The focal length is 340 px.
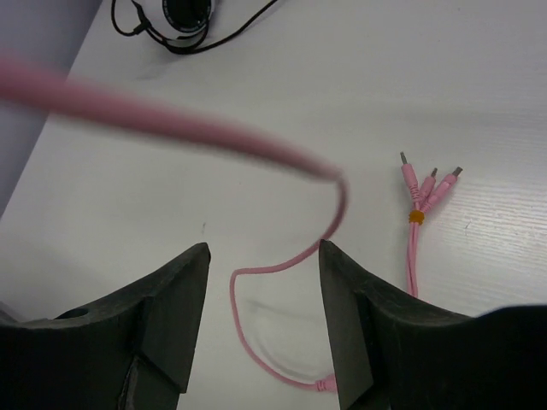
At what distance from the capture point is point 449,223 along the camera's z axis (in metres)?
0.259

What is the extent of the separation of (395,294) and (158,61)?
0.519m

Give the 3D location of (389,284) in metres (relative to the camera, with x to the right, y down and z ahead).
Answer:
(0.032, 0.022, 0.096)

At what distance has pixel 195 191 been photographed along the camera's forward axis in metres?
0.388

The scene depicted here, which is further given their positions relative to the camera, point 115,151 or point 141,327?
point 115,151

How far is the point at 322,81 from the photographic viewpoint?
0.355 meters

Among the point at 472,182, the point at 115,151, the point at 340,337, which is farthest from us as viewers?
the point at 115,151

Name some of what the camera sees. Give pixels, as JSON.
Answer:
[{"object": "black cord", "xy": [190, 51]}]

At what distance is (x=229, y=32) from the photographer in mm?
447

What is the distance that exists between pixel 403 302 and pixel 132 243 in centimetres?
38.6

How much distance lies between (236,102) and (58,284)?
1.109ft

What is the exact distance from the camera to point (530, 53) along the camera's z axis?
271mm

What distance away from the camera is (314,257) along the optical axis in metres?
0.300

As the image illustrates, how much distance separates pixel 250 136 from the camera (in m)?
0.376

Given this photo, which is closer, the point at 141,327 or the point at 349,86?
the point at 141,327

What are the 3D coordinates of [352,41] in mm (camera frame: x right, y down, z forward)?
(82, -175, 354)

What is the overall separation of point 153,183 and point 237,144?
12.5 centimetres

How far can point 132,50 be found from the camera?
21.31 inches
